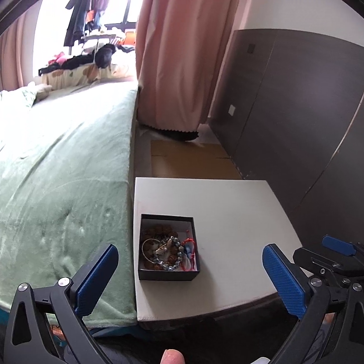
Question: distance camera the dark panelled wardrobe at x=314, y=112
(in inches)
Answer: 24.0 inches

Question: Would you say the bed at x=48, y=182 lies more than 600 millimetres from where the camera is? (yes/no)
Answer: no

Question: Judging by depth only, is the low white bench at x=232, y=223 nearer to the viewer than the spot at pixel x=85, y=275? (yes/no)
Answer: no

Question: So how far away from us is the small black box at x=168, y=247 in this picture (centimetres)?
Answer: 30.5 centimetres

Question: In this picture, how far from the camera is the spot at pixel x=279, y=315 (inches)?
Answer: 21.0 inches

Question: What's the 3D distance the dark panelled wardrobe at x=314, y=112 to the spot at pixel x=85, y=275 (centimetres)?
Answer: 96.4 centimetres

